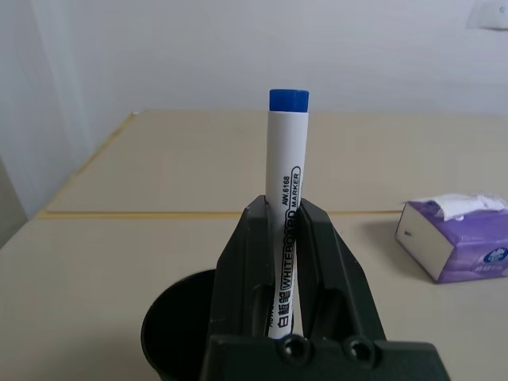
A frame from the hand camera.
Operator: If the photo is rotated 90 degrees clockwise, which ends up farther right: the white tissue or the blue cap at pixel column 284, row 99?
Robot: The blue cap.
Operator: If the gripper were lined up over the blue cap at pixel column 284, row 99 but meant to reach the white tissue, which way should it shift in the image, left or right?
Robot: Right.
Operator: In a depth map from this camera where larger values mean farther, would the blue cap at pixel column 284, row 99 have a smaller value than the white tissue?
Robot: Yes.
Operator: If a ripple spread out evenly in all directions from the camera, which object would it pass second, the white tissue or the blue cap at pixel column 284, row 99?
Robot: The white tissue.
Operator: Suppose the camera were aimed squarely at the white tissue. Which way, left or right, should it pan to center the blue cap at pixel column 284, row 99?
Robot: Left.
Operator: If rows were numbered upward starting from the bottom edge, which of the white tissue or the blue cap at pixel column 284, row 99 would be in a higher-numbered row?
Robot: The blue cap.
